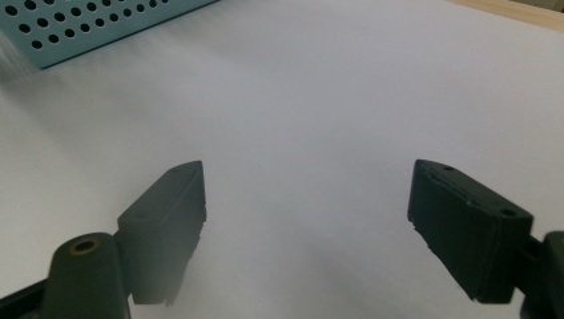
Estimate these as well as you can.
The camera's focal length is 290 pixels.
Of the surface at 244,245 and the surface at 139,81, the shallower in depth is the surface at 244,245.
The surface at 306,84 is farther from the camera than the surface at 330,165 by 57 mm.
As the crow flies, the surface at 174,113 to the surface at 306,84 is 112 mm.
